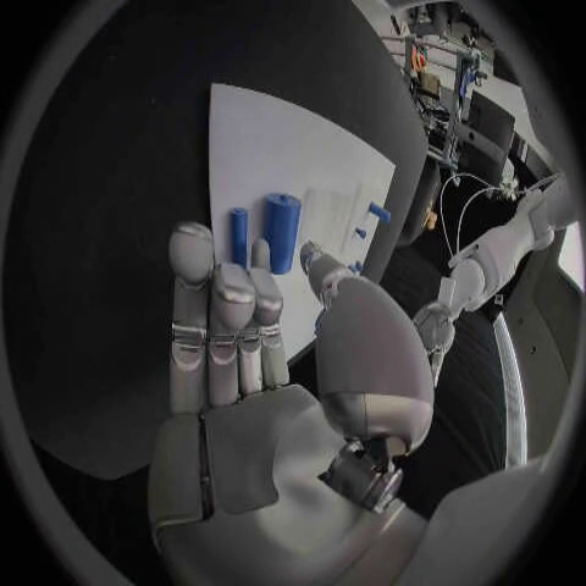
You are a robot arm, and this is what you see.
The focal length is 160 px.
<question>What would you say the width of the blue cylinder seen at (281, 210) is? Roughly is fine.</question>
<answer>Around 1 in across.</answer>
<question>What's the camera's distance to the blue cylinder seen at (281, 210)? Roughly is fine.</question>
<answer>Maybe 5 in.</answer>
